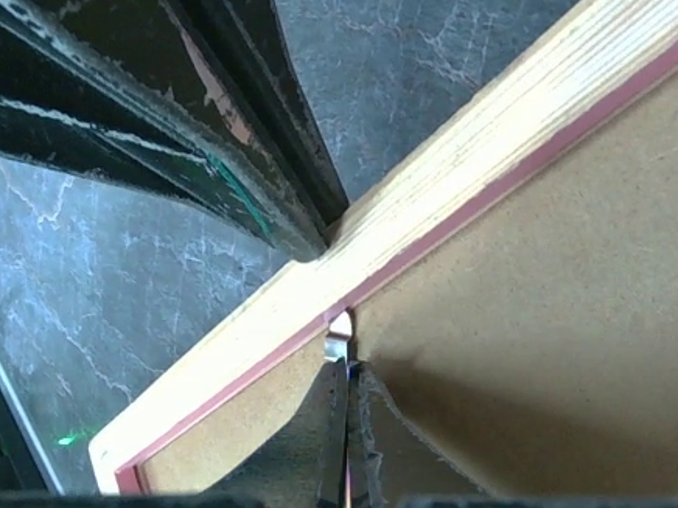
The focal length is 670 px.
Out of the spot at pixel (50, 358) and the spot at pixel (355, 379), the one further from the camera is the spot at pixel (50, 358).
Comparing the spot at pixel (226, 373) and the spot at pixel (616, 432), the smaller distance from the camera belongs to the spot at pixel (616, 432).
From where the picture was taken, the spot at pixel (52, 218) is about 0.30 meters away.
